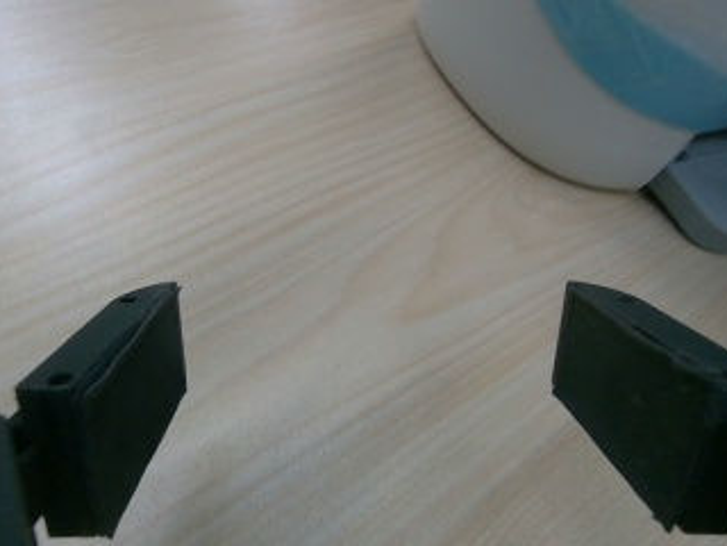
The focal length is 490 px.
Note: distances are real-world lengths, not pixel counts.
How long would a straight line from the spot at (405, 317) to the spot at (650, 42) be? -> around 11 centimeters
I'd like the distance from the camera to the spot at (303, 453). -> around 13 centimeters
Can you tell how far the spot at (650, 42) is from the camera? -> around 15 centimeters
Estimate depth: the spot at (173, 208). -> around 17 centimeters
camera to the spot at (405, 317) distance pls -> around 16 centimeters
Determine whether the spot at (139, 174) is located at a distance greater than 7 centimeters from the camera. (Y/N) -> Y
